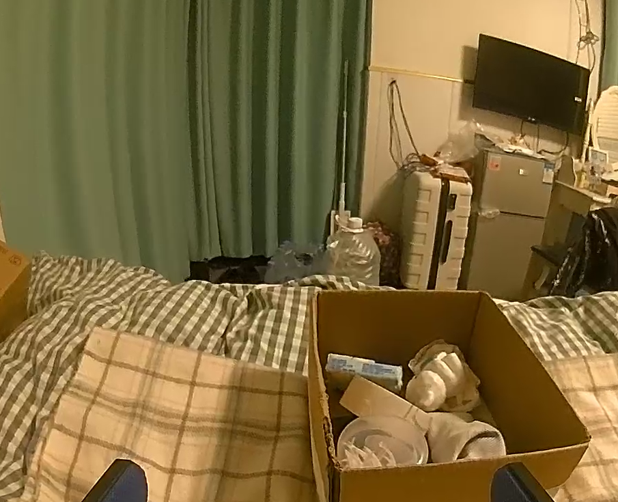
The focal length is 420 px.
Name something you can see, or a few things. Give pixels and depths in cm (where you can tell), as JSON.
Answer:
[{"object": "white bottle", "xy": [433, 383], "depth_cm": 35.3}, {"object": "green checked duvet", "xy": [212, 315], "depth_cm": 52.0}, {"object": "open cardboard box", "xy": [531, 383]}, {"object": "blue-and-white packet", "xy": [365, 370]}, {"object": "white sock", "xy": [466, 438], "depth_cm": 26.1}, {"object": "clear plastic lid", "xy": [382, 440]}]

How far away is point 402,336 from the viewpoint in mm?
430

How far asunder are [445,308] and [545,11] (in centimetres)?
219.6

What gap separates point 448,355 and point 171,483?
0.280 m

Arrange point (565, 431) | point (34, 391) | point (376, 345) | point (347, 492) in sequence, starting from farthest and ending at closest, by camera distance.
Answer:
point (376, 345)
point (34, 391)
point (565, 431)
point (347, 492)

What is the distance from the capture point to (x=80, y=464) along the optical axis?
28.4cm

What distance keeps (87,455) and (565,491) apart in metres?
0.429

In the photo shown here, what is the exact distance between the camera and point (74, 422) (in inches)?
12.51

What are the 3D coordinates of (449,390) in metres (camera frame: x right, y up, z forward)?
(0.131, -0.126, 0.358)

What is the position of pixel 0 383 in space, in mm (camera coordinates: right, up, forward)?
(-322, -118, 332)

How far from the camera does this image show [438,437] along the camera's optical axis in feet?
0.891

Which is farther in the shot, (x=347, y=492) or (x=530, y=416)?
(x=530, y=416)

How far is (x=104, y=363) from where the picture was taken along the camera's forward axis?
15.25 inches

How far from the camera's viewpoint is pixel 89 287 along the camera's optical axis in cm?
54.3

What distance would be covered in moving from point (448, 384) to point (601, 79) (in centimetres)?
228.1

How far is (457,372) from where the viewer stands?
0.367m

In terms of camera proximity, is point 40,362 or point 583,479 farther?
point 40,362

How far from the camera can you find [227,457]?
325mm
